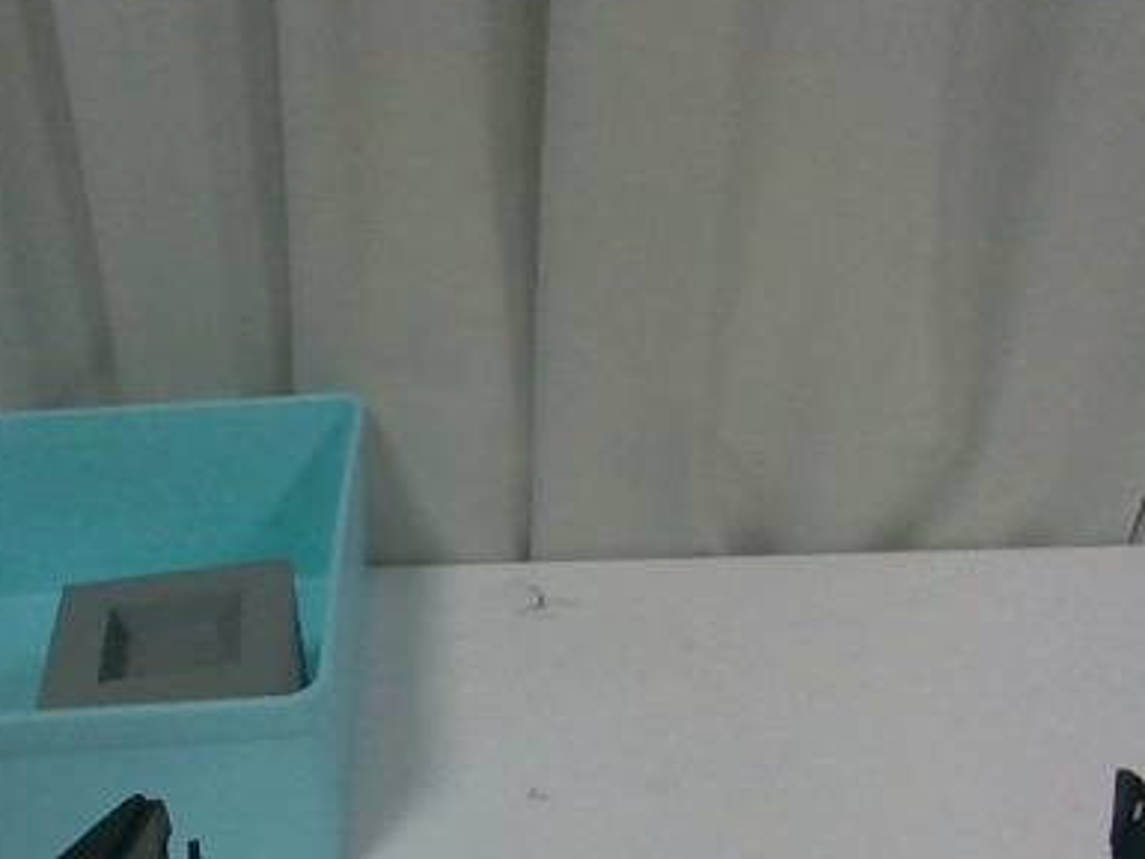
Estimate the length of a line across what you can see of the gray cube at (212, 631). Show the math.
True span ≈ 8.9 cm
Opposite edges: (53, 644), (299, 625)
Span in pixels = √((299 - 53)² + (644 - 625)²) = 247 px
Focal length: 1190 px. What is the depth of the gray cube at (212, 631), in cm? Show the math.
Depth = focal length × true span / span in pixels = 1190 × 8.9 / 247 = 42.9 cm
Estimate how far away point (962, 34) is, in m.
0.490
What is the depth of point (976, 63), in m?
0.496
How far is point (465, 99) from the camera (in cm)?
49.7
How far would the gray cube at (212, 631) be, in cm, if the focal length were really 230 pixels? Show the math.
Depth = focal length × true span / span in pixels = 230 × 8.9 / 247 = 8.3 cm
